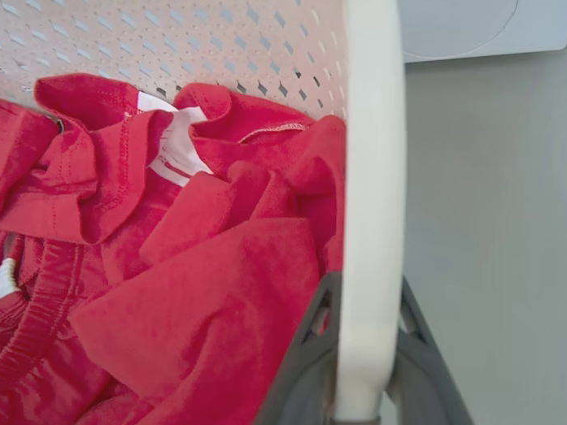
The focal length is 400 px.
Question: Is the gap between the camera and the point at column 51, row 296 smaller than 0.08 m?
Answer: no

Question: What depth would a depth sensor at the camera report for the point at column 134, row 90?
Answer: about 0.207 m

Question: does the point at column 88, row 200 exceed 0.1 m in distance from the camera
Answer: yes

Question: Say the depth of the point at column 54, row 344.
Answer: about 0.195 m

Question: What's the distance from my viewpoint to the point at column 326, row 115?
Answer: about 0.173 m

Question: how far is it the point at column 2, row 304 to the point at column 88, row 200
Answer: about 0.063 m

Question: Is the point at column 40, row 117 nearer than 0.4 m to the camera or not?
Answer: yes

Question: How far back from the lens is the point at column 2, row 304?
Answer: about 0.201 m

